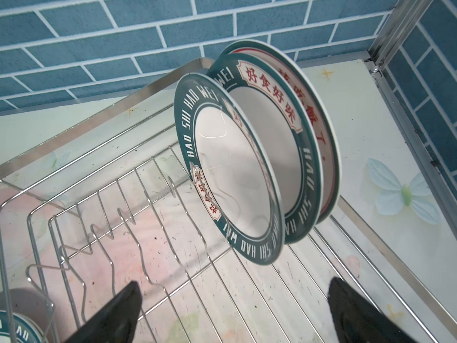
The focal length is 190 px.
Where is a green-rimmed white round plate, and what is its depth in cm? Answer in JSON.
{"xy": [268, 101], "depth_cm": 15.6}
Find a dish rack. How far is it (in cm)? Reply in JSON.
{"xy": [114, 224], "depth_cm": 28.6}
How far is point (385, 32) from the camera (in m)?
0.374
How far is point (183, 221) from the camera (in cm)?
28.3
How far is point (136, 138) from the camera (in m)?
0.337
